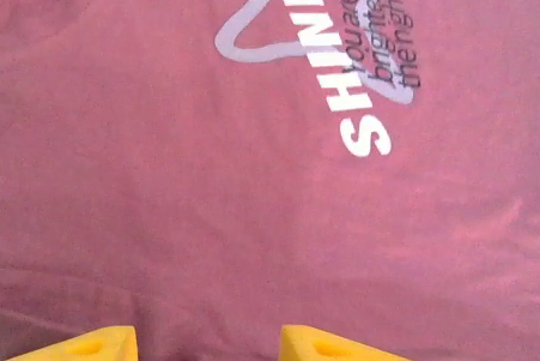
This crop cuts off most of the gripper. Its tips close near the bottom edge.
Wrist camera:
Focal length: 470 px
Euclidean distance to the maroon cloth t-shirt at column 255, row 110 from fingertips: 0.20 metres
